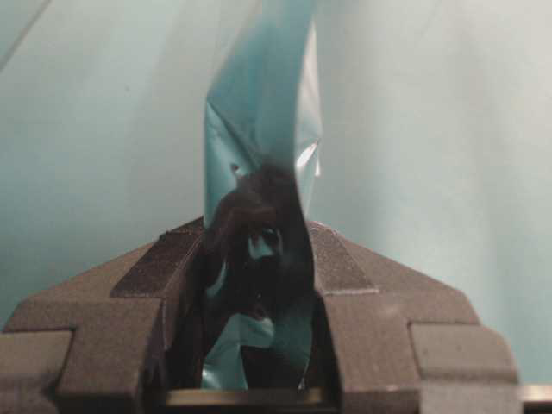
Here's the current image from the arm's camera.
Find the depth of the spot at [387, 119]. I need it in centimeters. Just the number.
21.8
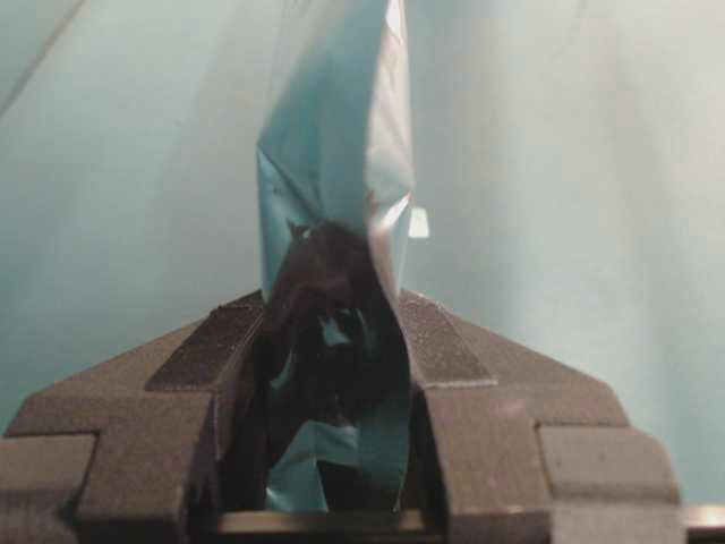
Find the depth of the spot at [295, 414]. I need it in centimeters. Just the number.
13.4
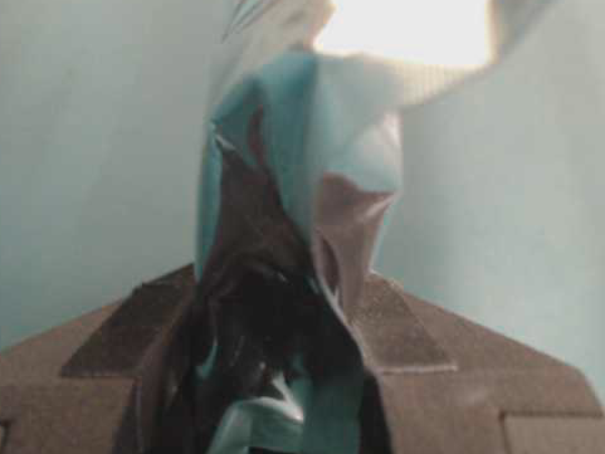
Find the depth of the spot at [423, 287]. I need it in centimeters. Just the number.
18.4
